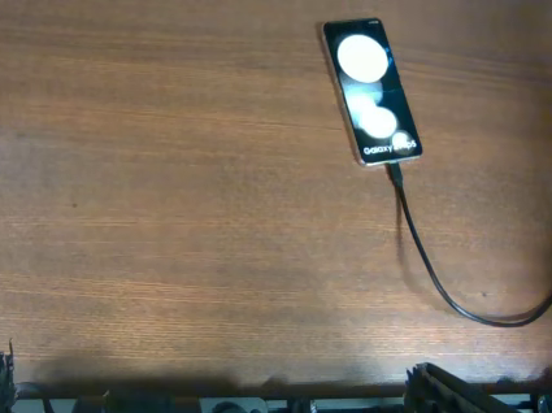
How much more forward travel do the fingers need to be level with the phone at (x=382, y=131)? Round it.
Looks like 37 centimetres.
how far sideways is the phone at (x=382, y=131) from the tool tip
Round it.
17 centimetres to the right or so.
